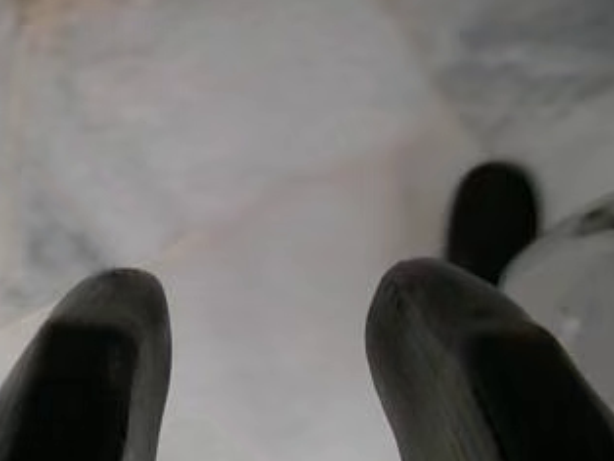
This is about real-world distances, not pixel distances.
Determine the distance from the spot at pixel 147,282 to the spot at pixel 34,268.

Approximately 0.603 m.

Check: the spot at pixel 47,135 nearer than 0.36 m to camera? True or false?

False.

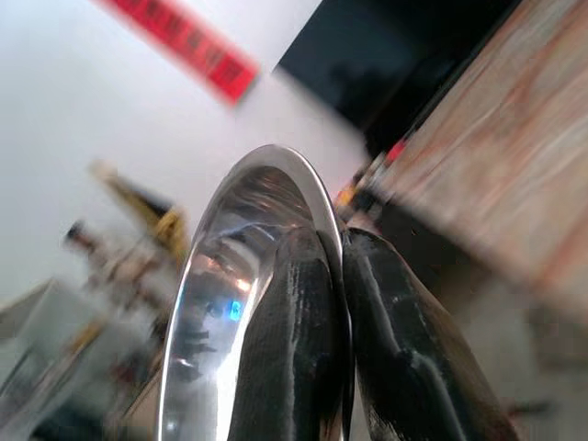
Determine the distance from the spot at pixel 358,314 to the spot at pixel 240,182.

Approximately 0.121 m.

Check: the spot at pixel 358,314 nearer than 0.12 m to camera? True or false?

True.

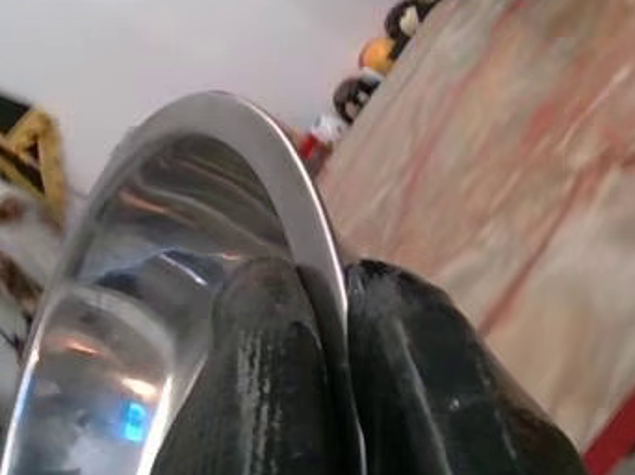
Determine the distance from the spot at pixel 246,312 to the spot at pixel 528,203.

Approximately 0.416 m.

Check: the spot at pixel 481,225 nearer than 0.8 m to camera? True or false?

True.

